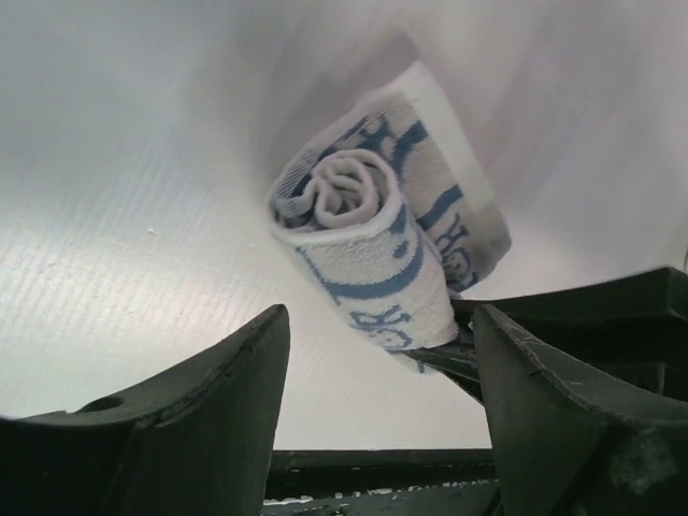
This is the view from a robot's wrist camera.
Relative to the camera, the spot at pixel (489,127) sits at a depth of 10 inches.
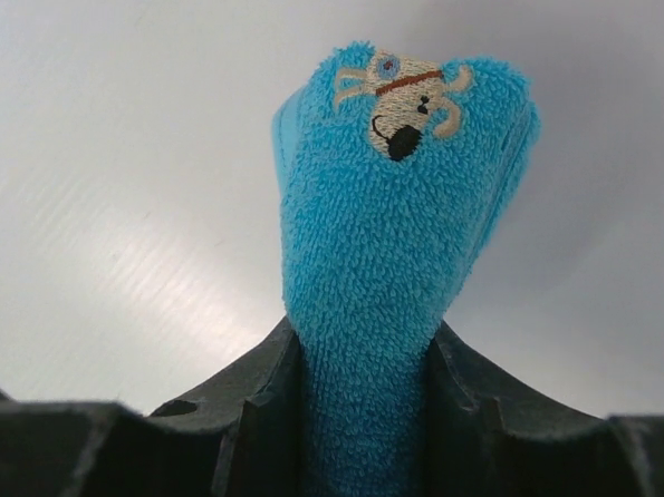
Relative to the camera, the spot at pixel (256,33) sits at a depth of 9 inches.
